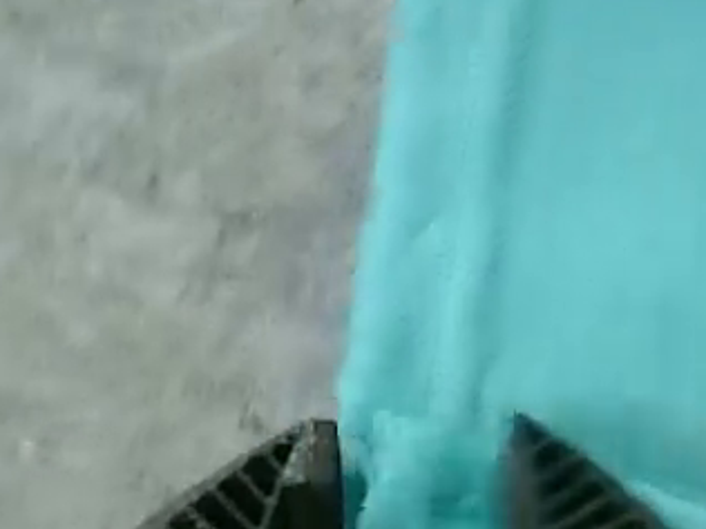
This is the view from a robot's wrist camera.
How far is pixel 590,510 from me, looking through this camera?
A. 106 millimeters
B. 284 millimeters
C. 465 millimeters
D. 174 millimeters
A. 106 millimeters
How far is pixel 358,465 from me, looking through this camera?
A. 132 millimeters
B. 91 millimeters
A. 132 millimeters
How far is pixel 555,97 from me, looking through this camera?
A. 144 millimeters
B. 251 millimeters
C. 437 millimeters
A. 144 millimeters
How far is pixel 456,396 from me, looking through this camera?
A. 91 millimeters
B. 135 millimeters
B. 135 millimeters
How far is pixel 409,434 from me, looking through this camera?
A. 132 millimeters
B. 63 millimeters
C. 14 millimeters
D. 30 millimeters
A. 132 millimeters
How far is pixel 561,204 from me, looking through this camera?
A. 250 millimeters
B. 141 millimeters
B. 141 millimeters
